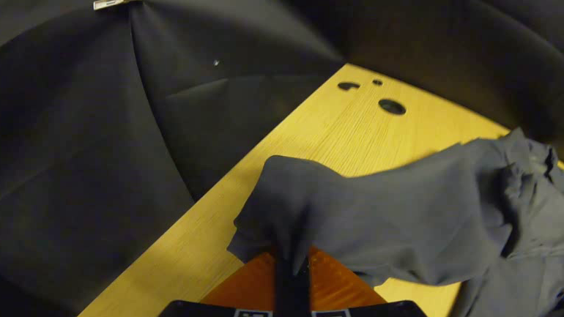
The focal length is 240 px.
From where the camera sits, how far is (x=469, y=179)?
231 mm

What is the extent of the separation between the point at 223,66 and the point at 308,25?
0.227 metres

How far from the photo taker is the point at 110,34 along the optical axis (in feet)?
1.013

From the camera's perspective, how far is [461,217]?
0.670 ft

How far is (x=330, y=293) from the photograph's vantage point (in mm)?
91

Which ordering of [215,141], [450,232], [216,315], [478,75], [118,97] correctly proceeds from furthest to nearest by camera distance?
[215,141]
[118,97]
[478,75]
[450,232]
[216,315]

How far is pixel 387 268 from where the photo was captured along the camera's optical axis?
0.183 m

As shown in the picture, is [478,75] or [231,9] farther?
[231,9]

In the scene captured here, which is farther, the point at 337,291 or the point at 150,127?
the point at 150,127

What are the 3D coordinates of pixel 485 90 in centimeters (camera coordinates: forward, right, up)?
(33.1, 42.3, 15.4)

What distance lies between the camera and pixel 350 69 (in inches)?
20.44

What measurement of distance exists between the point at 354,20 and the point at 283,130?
1.003 feet

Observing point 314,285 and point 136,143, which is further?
point 136,143

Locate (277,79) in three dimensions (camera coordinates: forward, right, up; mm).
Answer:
(563, -14, 227)

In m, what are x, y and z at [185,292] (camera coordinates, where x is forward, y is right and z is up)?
(0.175, -0.092, -0.145)

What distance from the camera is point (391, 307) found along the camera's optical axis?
0.219 ft

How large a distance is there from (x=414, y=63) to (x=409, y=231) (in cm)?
40.1

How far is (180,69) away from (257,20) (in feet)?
0.703

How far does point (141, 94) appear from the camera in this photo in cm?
43.5

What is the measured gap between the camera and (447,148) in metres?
0.287

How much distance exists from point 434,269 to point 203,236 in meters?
0.244

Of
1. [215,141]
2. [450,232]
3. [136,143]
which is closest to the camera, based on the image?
[450,232]

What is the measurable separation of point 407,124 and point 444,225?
9.23 inches
